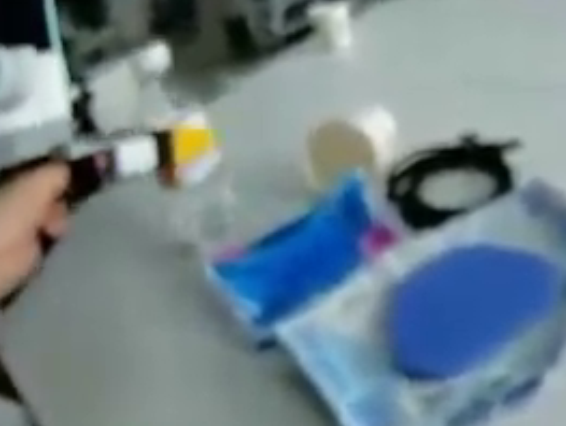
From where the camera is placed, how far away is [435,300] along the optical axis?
24.9 cm

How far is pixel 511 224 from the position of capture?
276mm

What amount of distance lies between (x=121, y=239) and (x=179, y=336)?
0.676ft

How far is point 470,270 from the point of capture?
0.839 ft

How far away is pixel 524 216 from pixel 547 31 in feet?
1.68

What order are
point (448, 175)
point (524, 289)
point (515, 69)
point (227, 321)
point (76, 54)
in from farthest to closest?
point (76, 54) > point (515, 69) > point (448, 175) > point (227, 321) > point (524, 289)

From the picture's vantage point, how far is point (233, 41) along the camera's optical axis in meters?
4.64

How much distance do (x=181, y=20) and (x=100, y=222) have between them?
16.350 feet

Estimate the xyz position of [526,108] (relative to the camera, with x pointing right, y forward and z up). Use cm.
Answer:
(24.5, 42.1, 11.6)

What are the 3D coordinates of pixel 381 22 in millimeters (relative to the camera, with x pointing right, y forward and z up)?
(184, 894, 404)

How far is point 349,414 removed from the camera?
0.674 ft

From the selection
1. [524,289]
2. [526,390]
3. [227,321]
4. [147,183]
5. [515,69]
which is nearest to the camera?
[526,390]

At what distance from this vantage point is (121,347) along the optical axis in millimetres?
353

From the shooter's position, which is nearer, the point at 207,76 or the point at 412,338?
the point at 412,338

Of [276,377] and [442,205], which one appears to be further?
[442,205]

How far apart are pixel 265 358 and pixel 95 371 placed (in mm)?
162

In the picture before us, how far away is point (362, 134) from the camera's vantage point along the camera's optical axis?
0.35 meters

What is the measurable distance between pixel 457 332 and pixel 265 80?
0.64 meters

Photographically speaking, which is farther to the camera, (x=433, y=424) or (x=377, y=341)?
(x=377, y=341)

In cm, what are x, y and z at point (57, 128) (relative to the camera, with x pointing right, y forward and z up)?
(-15.1, 27.0, 5.6)

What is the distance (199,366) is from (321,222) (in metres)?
0.13

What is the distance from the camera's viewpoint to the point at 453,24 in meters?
0.75

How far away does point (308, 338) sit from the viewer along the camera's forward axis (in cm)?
25.3
